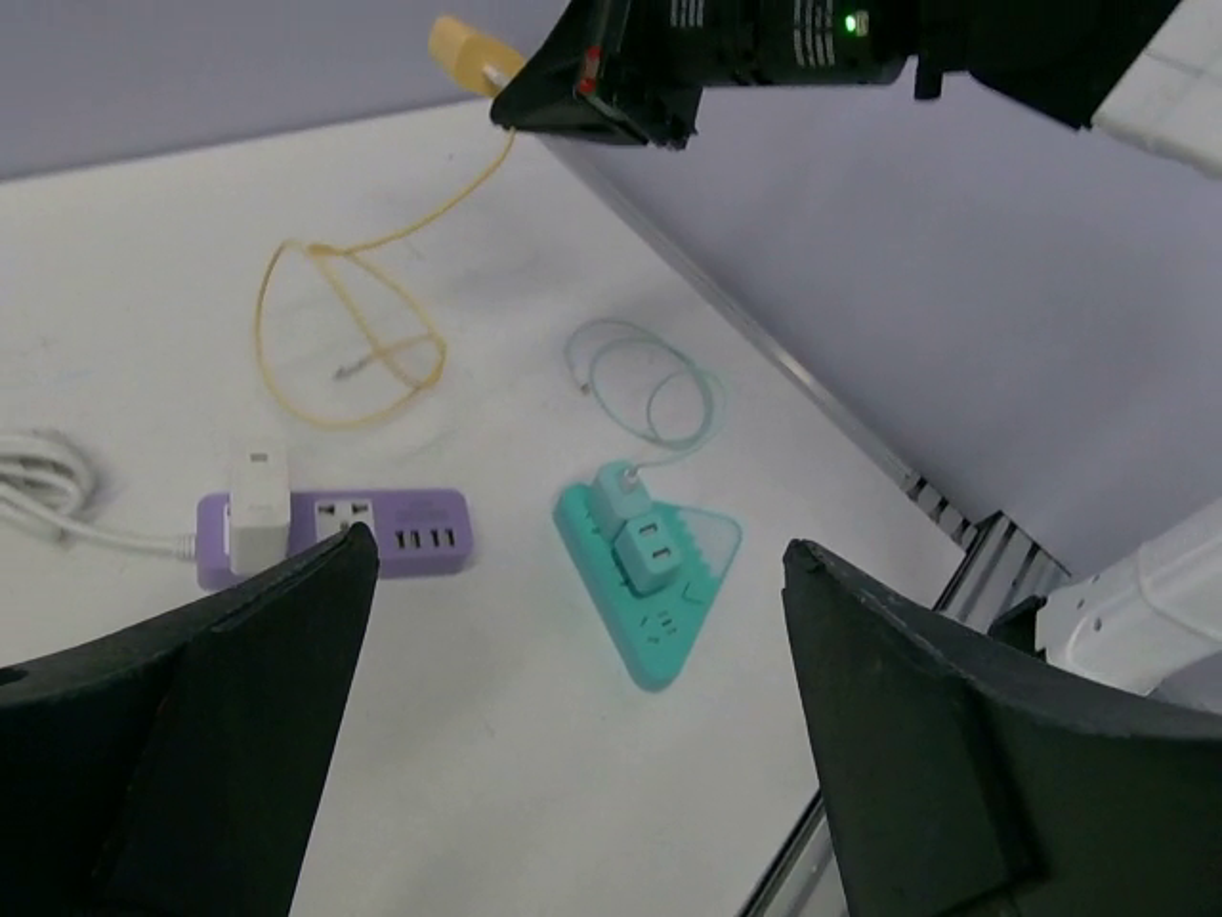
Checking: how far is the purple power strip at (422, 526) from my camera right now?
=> 47 centimetres
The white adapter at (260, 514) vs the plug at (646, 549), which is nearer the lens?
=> the white adapter
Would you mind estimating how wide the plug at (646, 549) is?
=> 4 centimetres
